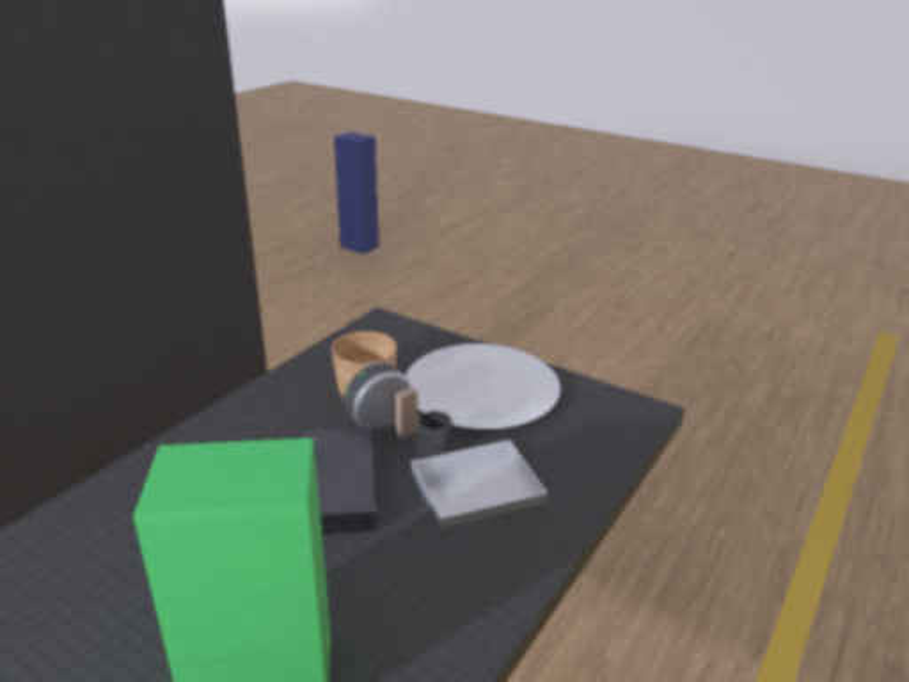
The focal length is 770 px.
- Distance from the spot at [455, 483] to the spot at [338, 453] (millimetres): 141
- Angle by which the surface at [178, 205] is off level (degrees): 90
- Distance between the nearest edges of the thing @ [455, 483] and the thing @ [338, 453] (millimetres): 45
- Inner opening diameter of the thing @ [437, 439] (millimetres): 38
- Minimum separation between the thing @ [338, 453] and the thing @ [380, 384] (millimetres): 13
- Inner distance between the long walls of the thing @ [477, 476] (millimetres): 101
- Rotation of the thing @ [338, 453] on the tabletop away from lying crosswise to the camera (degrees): 83
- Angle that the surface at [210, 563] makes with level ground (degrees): 90
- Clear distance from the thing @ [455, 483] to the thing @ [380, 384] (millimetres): 84
